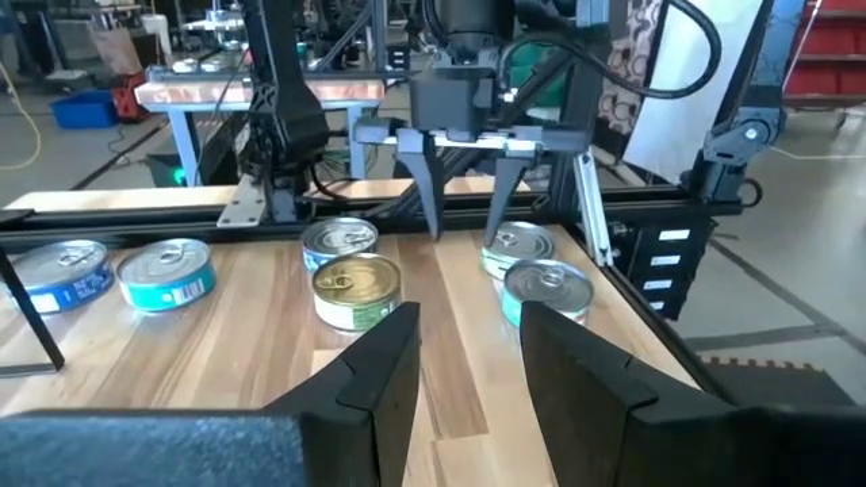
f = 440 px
Forward gap along the approach axis between gripper tips and the lid at (356, 279)? Reply in plain English.
Something like 290 mm.
what's the side-to-side gap from the fingers to the lid at (356, 279)
Reply in plain English.
Close to 87 mm to the left.
fingers to the green-labelled can at (167, 276) how far
Reply in plain English.
Looks like 411 mm.
